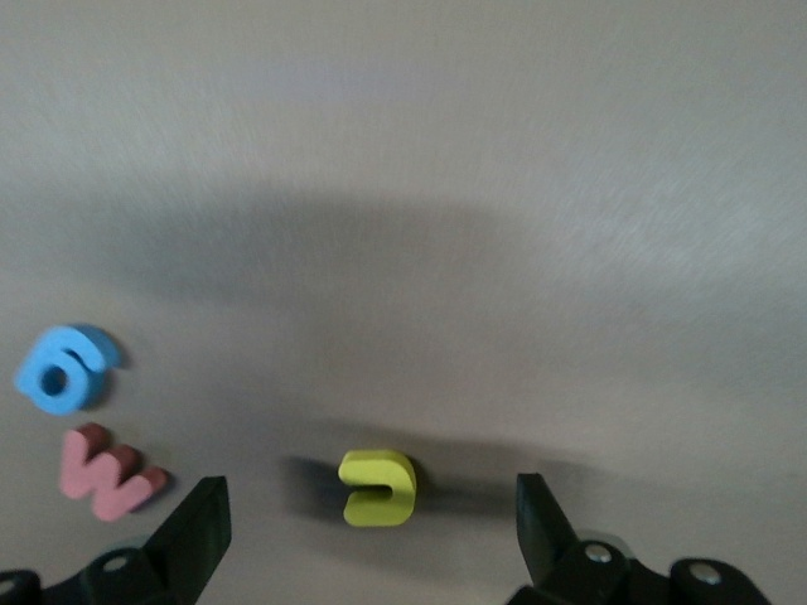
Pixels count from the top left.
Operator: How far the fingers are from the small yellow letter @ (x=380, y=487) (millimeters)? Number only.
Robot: 3
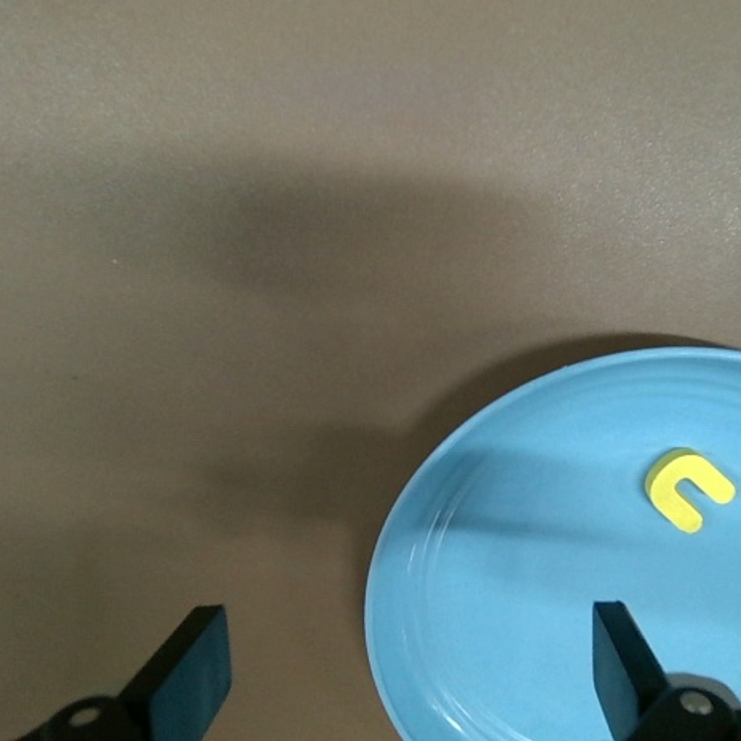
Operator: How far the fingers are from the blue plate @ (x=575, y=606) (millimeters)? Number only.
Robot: 86
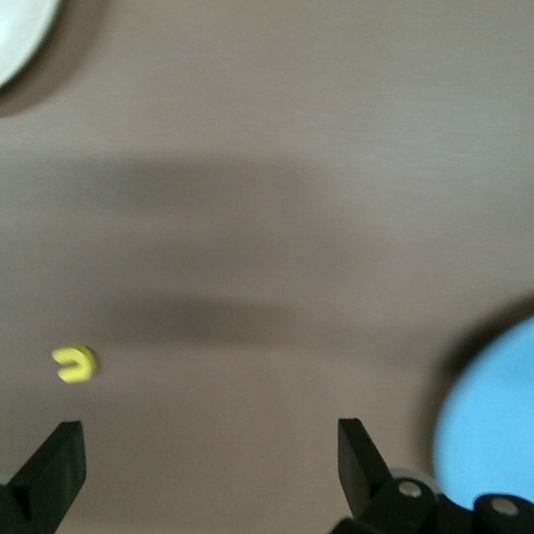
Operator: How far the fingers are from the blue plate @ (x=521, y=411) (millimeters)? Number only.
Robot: 216
